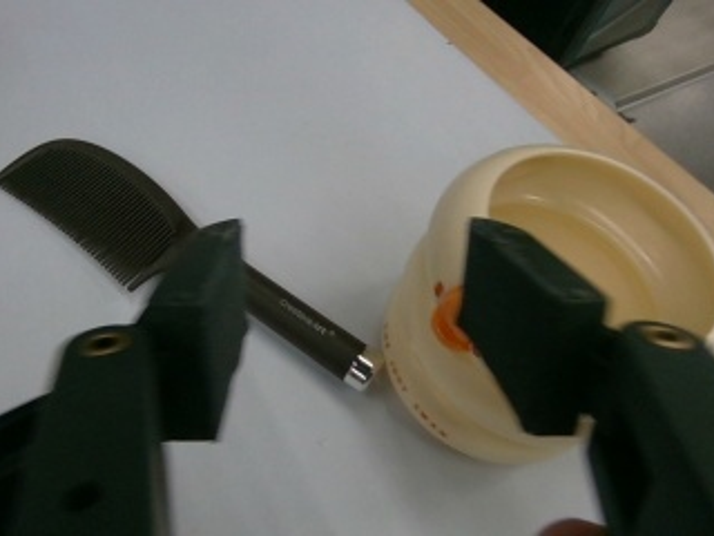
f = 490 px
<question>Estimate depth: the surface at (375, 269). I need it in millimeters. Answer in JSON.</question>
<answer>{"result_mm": 257}</answer>
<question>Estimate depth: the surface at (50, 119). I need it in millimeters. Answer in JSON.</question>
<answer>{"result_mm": 264}</answer>
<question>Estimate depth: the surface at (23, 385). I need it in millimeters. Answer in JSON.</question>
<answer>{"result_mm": 190}</answer>
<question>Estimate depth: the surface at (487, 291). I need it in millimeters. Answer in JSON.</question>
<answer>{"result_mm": 99}</answer>
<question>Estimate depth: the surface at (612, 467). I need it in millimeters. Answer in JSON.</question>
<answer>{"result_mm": 72}</answer>
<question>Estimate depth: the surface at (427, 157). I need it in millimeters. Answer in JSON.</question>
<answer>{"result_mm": 309}</answer>
